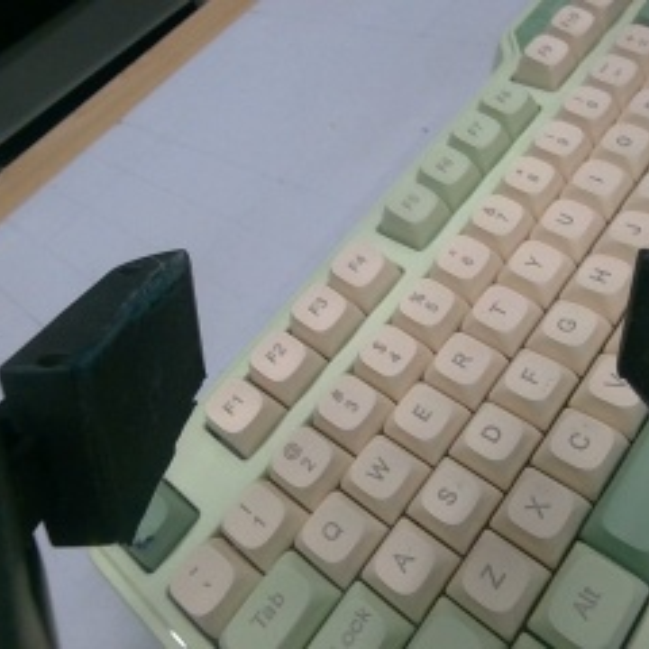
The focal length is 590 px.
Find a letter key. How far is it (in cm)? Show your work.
Location: (444, 406)
Edges: (401, 403), (452, 439)
Size in the image = sqrt((452 - 401)**2 + (439 - 403)**2) = 62 px
Actual size ~ 1.6 cm
Distance = focal length * actual size / size in the image = 590 * 1.6 / 62 = 15.2 cm
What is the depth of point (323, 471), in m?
0.153
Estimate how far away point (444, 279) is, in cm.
17.7
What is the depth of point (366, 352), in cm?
16.7
